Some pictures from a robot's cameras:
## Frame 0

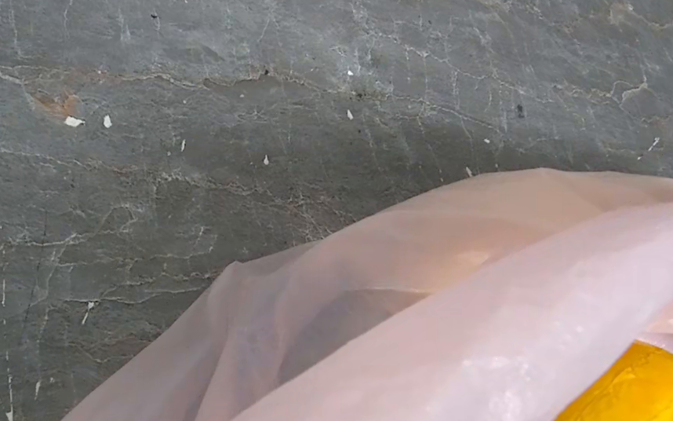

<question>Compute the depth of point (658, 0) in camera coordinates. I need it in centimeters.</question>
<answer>The camera is 50.0 centimeters from point (658, 0).</answer>
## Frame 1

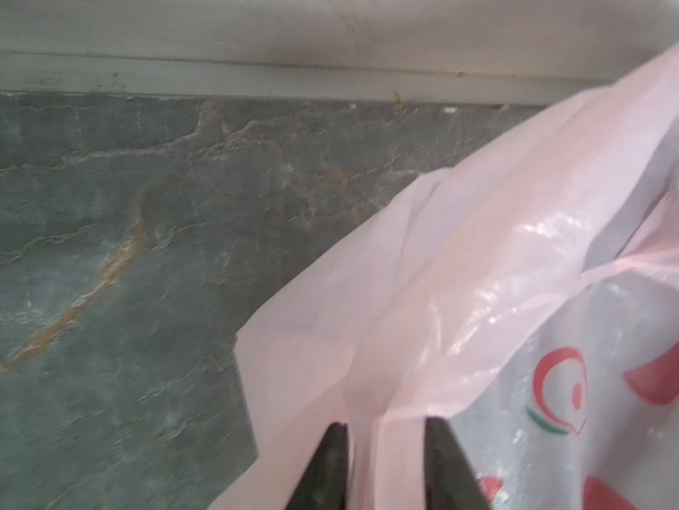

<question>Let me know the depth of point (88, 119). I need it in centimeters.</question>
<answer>The camera is 18.8 centimeters from point (88, 119).</answer>
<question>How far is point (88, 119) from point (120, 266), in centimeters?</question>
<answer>Close to 6.7 centimeters.</answer>
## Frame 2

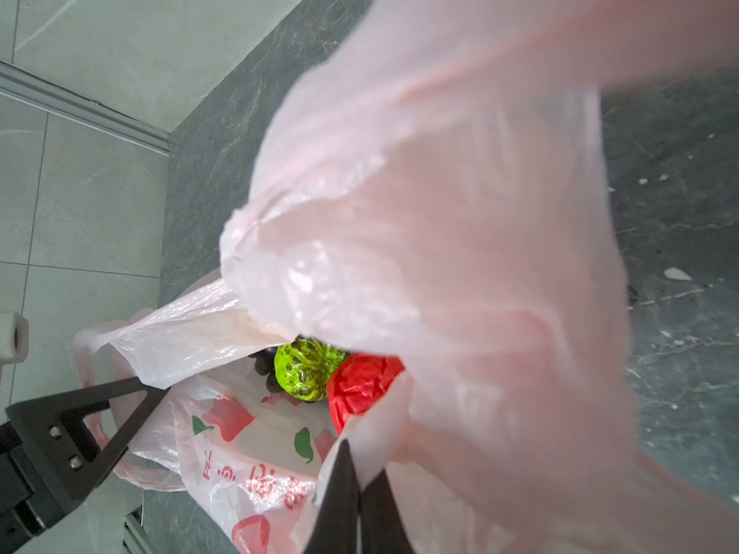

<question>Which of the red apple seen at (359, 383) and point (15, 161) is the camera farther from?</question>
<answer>Point (15, 161) is the farther one.</answer>
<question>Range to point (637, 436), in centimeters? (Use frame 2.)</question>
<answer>It's roughly 15.7 centimeters from the lens.</answer>
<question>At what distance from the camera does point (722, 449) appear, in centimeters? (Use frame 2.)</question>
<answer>Approximately 14.0 centimeters.</answer>
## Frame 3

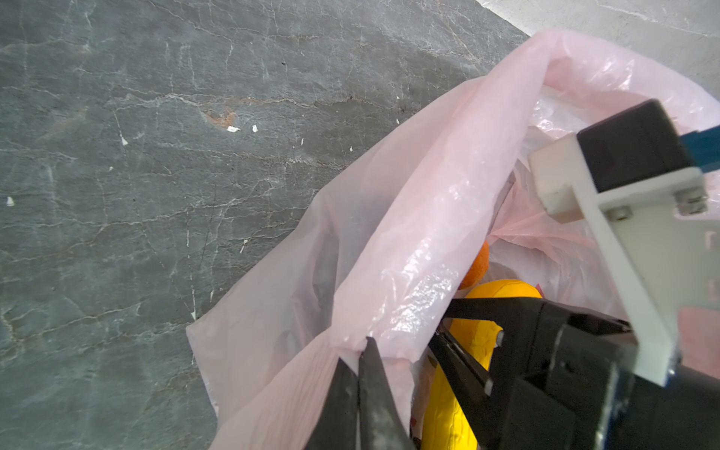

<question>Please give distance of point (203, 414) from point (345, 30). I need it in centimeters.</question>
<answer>About 28.5 centimeters, straight-line.</answer>
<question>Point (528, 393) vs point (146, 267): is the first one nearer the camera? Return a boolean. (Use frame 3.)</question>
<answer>true</answer>
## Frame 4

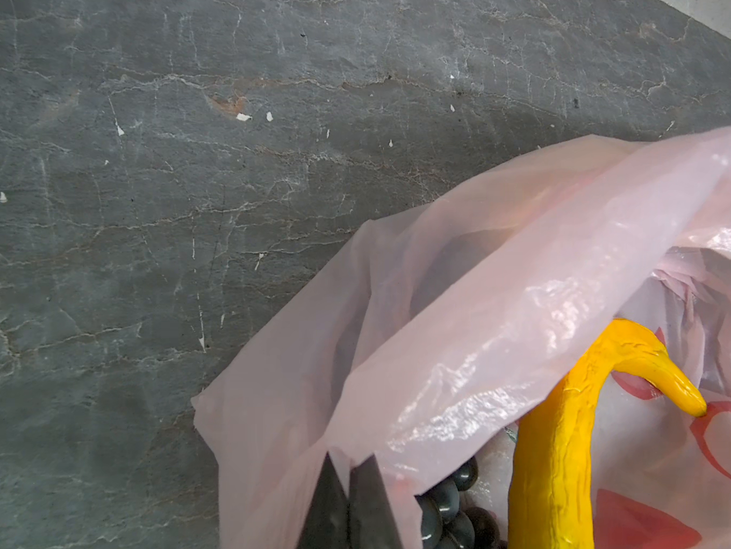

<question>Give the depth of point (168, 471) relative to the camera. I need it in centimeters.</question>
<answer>Close to 14.4 centimeters.</answer>
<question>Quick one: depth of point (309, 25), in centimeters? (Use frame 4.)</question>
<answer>22.0 centimeters.</answer>
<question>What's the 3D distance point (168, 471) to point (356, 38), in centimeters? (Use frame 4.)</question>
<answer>It's about 24.4 centimeters.</answer>
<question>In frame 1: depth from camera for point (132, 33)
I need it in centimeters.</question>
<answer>It's about 19.1 centimeters away.</answer>
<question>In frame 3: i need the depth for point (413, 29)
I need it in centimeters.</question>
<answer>Maybe 27.1 centimeters.</answer>
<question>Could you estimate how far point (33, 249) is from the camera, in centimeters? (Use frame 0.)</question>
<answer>17.2 centimeters from the camera.</answer>
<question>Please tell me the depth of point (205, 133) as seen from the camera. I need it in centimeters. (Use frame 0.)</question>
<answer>Around 23.4 centimeters.</answer>
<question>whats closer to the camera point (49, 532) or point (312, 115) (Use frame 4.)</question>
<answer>Point (49, 532) sits closer.</answer>
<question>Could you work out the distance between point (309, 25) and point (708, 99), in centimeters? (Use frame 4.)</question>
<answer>Looks like 39.7 centimeters.</answer>
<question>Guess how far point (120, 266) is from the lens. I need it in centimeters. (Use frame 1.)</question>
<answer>18.3 centimeters from the camera.</answer>
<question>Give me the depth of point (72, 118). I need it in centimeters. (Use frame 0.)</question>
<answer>Estimated at 20.2 centimeters.</answer>
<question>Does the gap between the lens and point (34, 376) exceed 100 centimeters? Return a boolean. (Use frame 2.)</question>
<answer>false</answer>
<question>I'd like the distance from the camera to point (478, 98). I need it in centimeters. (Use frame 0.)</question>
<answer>34.2 centimeters, roughly.</answer>
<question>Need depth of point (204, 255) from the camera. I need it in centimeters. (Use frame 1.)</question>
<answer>The depth is 18.9 centimeters.</answer>
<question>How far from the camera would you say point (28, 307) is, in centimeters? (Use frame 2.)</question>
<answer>Roughly 51.4 centimeters from the viewpoint.</answer>
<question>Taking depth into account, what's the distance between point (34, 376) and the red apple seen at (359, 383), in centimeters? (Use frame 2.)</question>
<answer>The distance is about 66.4 centimeters.</answer>
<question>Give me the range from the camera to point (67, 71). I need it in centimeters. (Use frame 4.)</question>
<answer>Estimated at 16.5 centimeters.</answer>
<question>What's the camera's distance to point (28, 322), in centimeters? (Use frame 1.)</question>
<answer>Close to 17.5 centimeters.</answer>
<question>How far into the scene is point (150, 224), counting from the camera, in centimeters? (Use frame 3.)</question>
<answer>Depth: 14.3 centimeters.</answer>
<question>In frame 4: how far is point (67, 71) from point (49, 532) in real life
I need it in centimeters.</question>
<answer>roughly 18.4 centimeters</answer>
